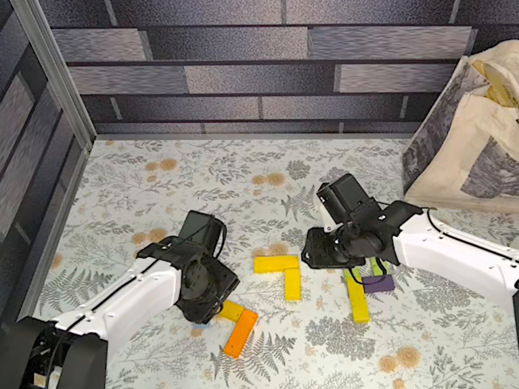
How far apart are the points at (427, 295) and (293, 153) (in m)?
0.467
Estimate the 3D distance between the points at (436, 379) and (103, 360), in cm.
60.9
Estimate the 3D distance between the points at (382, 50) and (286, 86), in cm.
23.8
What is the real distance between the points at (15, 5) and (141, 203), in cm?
46.9
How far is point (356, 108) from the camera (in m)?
1.221
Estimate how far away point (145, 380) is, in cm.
86.0
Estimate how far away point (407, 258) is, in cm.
64.2
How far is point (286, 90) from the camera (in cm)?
117.7
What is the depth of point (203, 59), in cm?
110.2
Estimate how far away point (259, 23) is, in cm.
104.0
